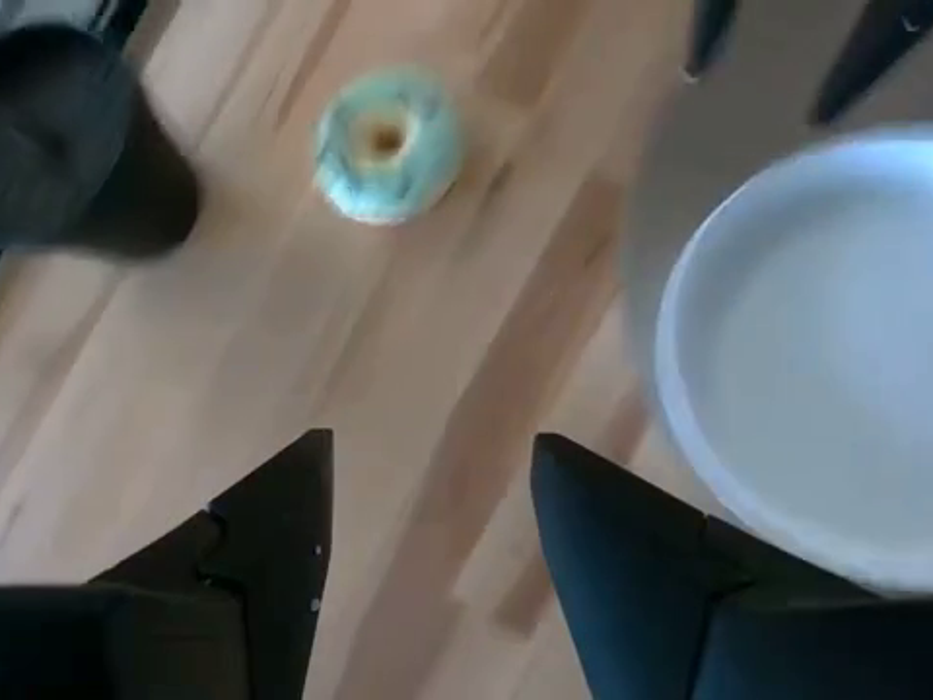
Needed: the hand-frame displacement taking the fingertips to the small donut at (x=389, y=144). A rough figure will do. 0.01 m left; 0.05 m up; 0.26 m forward.
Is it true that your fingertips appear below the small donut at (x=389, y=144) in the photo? Yes.
